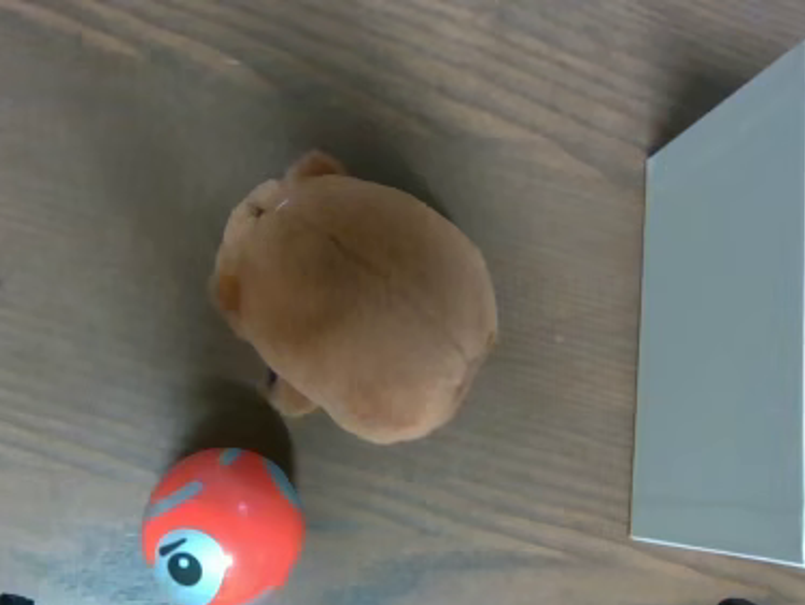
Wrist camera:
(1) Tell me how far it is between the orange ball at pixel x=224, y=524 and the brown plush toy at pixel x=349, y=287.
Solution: 8.8 centimeters.
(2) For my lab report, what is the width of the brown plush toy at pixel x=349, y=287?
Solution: 10.2 centimeters.
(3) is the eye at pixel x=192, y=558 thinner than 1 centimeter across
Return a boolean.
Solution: False
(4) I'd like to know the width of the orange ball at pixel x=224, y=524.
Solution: 5.3 centimeters.
